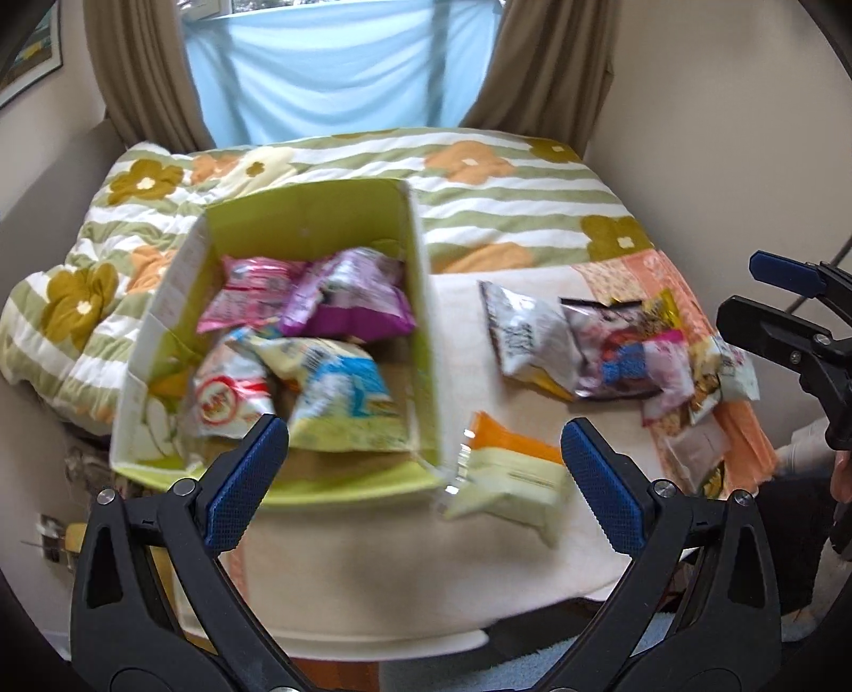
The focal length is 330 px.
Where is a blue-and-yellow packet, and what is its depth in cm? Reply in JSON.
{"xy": [341, 394], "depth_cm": 22.9}
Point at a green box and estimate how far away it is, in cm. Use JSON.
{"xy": [424, 320], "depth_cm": 23.7}
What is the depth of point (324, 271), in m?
0.330
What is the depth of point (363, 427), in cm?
24.7
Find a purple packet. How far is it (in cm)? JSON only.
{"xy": [349, 298], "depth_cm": 29.0}
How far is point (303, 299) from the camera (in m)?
0.308
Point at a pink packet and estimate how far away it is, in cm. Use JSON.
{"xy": [243, 293], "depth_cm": 29.9}
